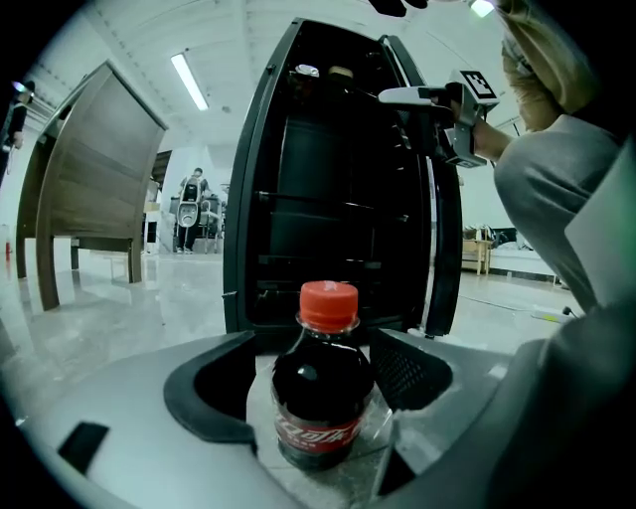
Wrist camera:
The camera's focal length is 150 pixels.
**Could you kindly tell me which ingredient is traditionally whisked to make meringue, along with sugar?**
Egg whites

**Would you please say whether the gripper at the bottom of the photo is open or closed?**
Partly open, around an object

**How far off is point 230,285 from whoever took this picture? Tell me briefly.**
Close to 20.4 cm.

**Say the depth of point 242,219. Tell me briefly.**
The camera is 20.5 cm from point 242,219.

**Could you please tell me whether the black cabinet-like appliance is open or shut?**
It is open, with its dark interior and shelves visible.

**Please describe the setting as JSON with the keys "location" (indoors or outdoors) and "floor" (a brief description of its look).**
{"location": "indoors", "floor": "pale, shiny floor"}

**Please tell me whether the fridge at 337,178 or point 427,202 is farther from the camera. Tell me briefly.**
My answer is the fridge at 337,178.

